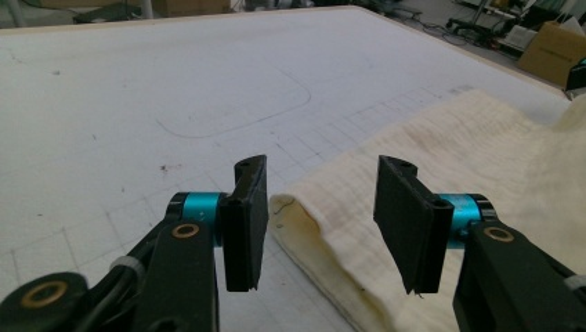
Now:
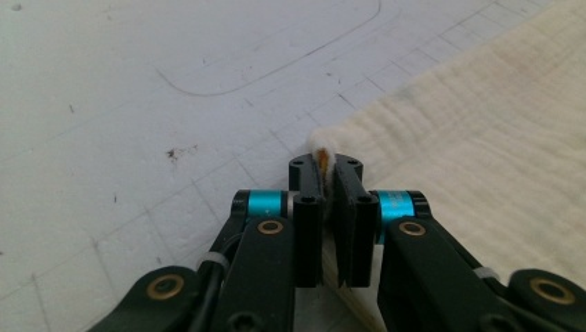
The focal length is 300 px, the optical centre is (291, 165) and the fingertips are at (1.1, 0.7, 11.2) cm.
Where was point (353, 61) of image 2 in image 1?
[288, 127]
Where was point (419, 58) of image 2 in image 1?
[331, 129]
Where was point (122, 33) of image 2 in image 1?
[133, 96]
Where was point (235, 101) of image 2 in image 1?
[209, 142]
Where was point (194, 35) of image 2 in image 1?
[184, 102]
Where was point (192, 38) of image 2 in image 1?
[183, 103]
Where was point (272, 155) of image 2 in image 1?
[230, 173]
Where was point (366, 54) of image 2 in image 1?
[297, 124]
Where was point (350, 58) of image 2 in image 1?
[286, 125]
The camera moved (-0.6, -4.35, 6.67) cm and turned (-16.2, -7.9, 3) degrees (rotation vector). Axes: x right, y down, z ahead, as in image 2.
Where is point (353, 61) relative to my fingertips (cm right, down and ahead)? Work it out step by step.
Match in image 1: (288, 127)
Lens distortion: small
Corrected for the turn = (288, 127) rotated by (16.2, 7.9, -3) degrees = (327, 33)
Parallax in y = 33 - 61 = -28 px
Pixels from centre = 33 - 165 = -132 px
Depth = (focal length · move down - pixels from centre · move ahead) / parallax = (300 · (-4.35) - (-132) · 6.67) / (-28) = (-1305 - (-880.44)) / (-28) = -424.56 / (-28) = 15.2 cm
Right of the camera = (x - centre x) · depth / focal length = (353 - 291) · 15.2 / 300 = 3.1 cm
Down from the camera = (y - centre y) · depth / focal length = (61 - 165) · 15.2 / 300 = -5.3 cm
Offset = (right, down, depth) - fingertips = (3.1, -5.3, 15.2) - (1.1, 0.7, 11.2) = (2.0, -6.0, 4.0) cm
Is that point where the fingertips would close? no
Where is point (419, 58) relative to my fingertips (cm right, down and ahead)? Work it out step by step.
Match in image 1: (331, 129)
Lens distortion: small
Corrected for the turn = (331, 129) rotated by (16.2, 7.9, -3) degrees = (375, 31)
Parallax in x = 375 - 419 = -44 px
Pixels from centre = 375 - 291 = 84 px
Depth = (focal length · move right - pixels from centre · move ahead) / parallax = (300 · (-0.6) - 84 · 6.67) / (-44) = (-180 - 560.28) / (-44) = -740.28 / (-44) = 16.8 cm
Right of the camera = (x - centre x) · depth / focal length = (419 - 291) · 16.8 / 300 = 7.2 cm
Down from the camera = (y - centre y) · depth / focal length = (58 - 165) · 16.8 / 300 = -6.0 cm
Offset = (right, down, depth) - fingertips = (7.2, -6.0, 16.8) - (1.1, 0.7, 11.2) = (6.1, -6.7, 5.6) cm
Is that point where the fingertips would close? no
